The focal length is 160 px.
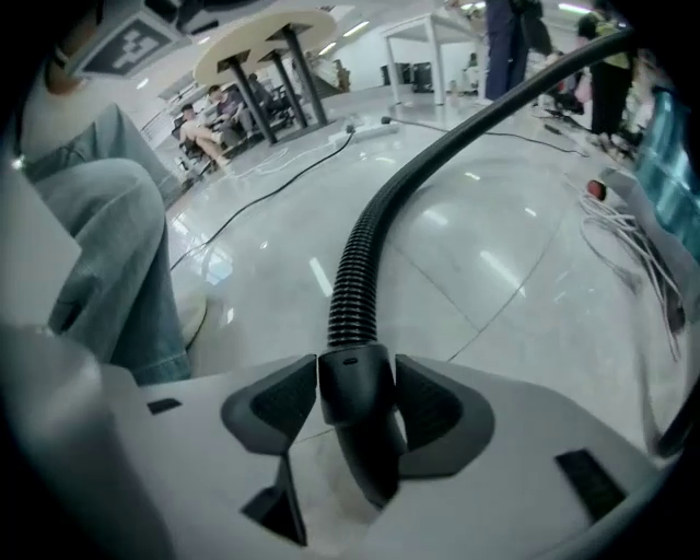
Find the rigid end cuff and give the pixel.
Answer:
(350, 384)

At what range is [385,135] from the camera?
48.2cm

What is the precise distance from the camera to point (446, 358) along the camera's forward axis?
4.92 inches
